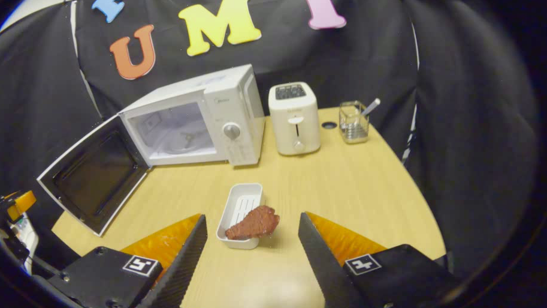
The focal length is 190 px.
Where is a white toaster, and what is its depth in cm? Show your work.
Location: (293, 116)
Edge pixels: (272, 123), (318, 115)
Size in the image = √((318 - 272)² + (123 - 115)²) = 47 px
Actual size ≈ 12.1 cm
Depth = focal length × actual size / size in the image = 190 × 12.1 / 47 = 48.9 cm
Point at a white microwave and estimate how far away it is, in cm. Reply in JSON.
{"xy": [235, 95], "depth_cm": 40.3}
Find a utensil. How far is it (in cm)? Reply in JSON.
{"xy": [372, 107], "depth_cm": 39.5}
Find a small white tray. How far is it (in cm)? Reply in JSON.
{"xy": [237, 208], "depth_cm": 38.0}
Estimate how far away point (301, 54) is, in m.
0.719
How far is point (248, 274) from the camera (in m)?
0.247
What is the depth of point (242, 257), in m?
0.281
